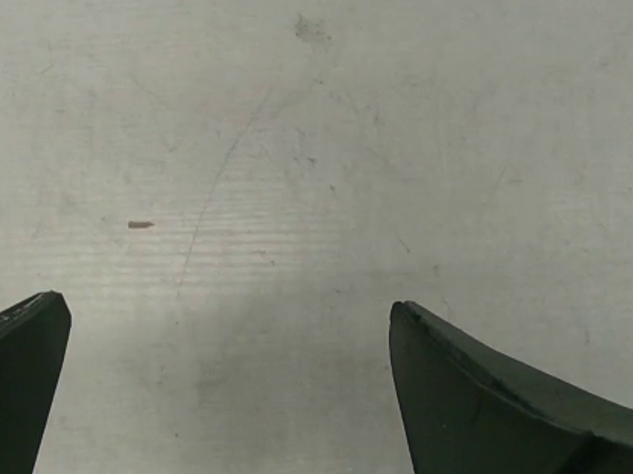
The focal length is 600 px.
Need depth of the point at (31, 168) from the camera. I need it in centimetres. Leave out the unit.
28.4
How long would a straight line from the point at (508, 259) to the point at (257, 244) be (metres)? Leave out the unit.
0.124
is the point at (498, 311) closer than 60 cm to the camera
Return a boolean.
true
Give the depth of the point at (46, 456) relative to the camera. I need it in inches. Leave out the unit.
10.8
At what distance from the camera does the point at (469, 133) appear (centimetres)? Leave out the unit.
31.1
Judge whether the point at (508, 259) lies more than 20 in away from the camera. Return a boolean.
false
